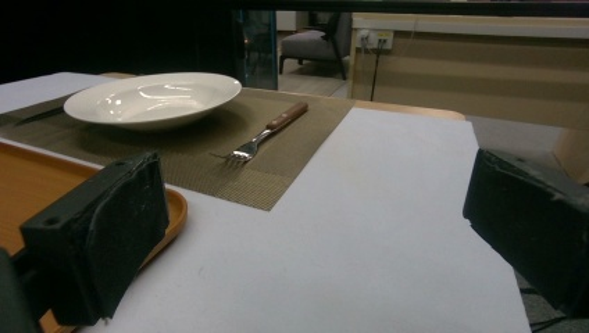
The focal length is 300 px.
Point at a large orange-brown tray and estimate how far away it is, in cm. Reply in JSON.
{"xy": [39, 176], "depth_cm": 27.4}
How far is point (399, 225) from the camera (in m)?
0.218
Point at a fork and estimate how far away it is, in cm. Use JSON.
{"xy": [243, 153], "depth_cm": 31.6}
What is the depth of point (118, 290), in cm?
6.2
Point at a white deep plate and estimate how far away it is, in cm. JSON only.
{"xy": [156, 101], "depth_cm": 44.5}
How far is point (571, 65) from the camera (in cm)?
122.0
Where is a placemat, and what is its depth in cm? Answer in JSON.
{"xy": [252, 183], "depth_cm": 27.0}
